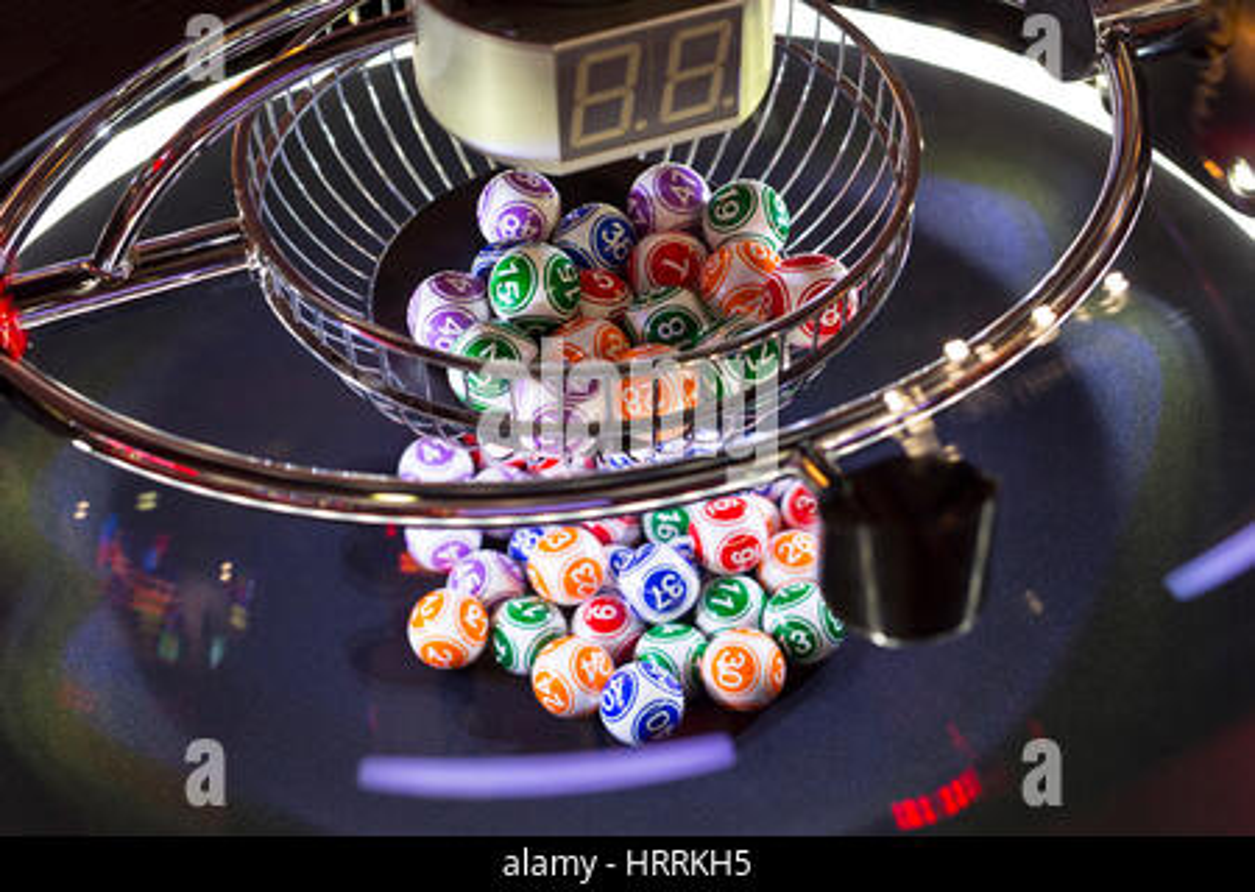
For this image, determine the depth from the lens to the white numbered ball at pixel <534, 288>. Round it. Maybe 0.95 m.
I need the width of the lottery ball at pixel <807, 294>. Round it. I'd say 0.04 m.
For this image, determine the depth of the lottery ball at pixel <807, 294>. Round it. 0.87 m from the camera.
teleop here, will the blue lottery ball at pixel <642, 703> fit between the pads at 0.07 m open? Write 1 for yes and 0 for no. 1
